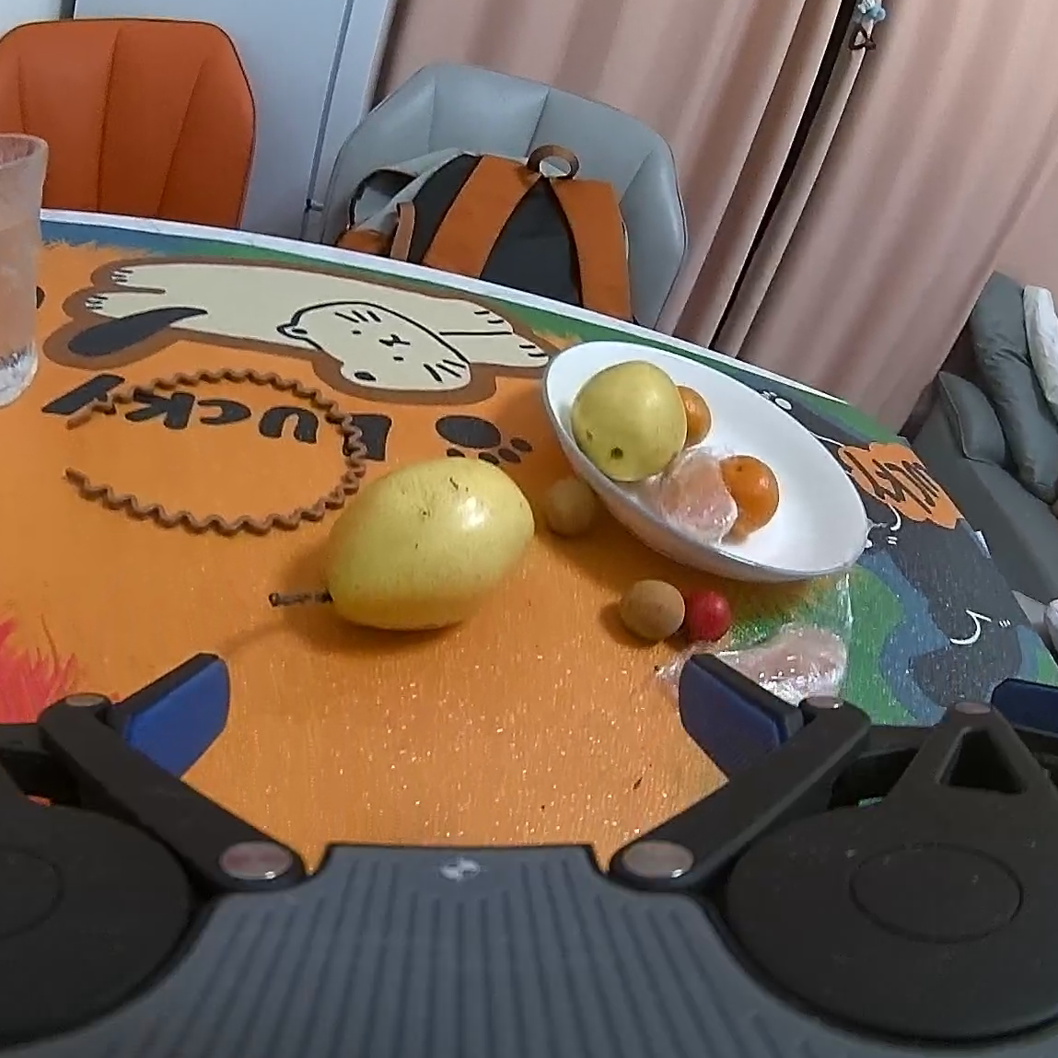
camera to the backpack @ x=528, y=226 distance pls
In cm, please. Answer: 77.3cm
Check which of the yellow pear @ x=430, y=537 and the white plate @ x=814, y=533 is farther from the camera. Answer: the white plate
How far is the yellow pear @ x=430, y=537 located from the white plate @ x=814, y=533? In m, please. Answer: 0.250m
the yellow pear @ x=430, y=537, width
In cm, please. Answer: 7.1cm
